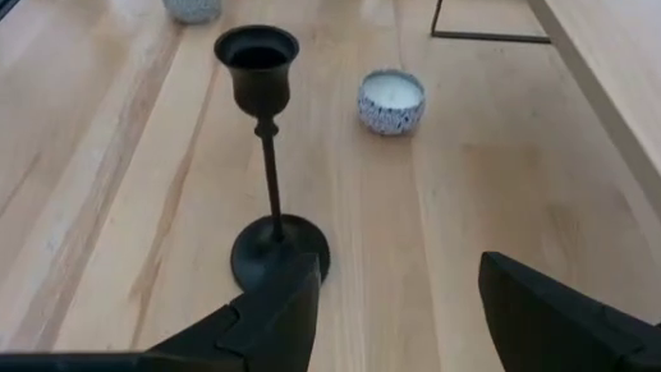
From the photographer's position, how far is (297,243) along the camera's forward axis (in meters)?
0.29

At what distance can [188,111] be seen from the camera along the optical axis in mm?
383

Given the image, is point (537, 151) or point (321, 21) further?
point (321, 21)

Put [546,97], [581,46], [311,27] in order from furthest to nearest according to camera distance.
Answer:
[311,27] > [546,97] > [581,46]

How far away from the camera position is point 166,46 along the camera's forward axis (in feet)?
1.46

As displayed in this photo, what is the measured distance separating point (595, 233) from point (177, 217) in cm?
32.9

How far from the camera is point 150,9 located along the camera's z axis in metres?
0.49

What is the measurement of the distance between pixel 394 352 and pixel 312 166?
16.3cm

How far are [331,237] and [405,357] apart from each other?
99 millimetres

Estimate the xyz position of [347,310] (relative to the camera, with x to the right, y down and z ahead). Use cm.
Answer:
(1.1, 8.3, 27.3)

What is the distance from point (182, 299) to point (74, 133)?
0.19 m

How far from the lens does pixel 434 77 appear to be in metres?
0.44

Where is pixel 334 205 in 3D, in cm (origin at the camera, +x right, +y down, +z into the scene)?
(0.4, 1.5, 32.7)

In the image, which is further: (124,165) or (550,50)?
(550,50)

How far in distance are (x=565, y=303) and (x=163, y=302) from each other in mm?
256

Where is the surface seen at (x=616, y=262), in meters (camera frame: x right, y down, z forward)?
(0.223, 0.060, 0.304)

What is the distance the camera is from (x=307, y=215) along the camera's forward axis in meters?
0.32

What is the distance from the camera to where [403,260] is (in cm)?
29.8

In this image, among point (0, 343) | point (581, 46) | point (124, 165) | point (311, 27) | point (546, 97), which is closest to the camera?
point (581, 46)

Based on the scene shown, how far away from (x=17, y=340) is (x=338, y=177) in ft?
0.77

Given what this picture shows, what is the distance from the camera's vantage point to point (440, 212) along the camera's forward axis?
326 mm

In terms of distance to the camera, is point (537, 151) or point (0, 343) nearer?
point (0, 343)

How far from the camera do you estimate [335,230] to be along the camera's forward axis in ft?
1.02
